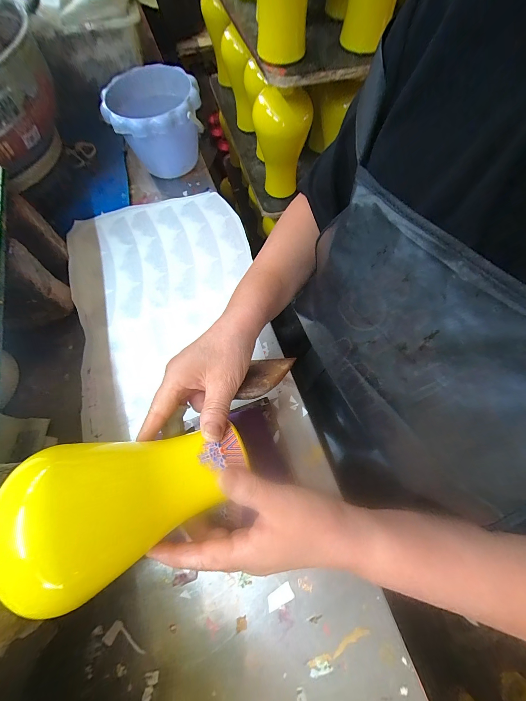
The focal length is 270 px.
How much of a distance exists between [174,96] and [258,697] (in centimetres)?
85.5

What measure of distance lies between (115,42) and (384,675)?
1084 mm

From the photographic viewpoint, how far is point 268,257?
0.31 metres

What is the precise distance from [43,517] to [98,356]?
0.25m

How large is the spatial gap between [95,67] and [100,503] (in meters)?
0.81

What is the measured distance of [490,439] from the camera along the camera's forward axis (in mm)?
185

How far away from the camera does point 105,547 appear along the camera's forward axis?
185 mm

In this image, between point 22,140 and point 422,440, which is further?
point 22,140

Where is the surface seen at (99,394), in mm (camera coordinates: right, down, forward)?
(-222, 59, 371)

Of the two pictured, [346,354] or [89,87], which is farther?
[89,87]

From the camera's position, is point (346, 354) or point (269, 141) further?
point (269, 141)

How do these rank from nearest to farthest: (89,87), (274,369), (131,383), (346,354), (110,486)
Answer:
(110,486) → (346,354) → (274,369) → (131,383) → (89,87)

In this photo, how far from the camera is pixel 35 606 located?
16.2cm

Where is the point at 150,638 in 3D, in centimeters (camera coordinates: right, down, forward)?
(-11.4, 29.3, 27.8)

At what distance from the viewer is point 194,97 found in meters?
0.45

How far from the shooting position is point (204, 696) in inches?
10.34

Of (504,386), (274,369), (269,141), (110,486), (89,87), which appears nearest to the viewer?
(504,386)

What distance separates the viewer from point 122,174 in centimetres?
54.7

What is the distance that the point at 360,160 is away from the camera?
20.0 centimetres

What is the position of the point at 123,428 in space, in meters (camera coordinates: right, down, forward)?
(-0.182, 0.101, 0.355)

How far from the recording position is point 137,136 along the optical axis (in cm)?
44.1

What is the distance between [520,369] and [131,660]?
425 mm

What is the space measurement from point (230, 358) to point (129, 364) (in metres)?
0.21
